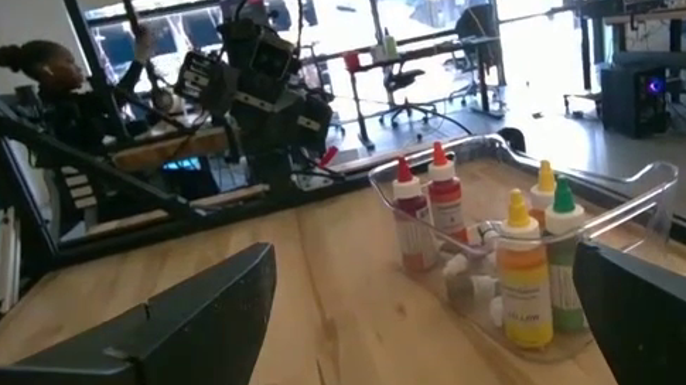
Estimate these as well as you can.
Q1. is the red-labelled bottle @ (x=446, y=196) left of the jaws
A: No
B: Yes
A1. A: No

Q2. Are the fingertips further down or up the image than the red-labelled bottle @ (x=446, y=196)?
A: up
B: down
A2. B: down

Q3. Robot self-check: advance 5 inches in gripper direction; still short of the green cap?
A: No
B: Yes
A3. B: Yes

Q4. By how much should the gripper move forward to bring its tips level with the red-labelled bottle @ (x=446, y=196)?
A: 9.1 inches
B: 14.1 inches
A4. B: 14.1 inches

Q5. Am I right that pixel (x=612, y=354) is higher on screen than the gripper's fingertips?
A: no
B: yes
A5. A: no

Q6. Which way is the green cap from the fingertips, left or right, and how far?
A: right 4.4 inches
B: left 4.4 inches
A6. A: right 4.4 inches

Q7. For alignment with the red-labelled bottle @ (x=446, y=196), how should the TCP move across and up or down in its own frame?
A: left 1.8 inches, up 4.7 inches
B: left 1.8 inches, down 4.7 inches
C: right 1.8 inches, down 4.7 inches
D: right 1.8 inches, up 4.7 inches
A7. C: right 1.8 inches, down 4.7 inches

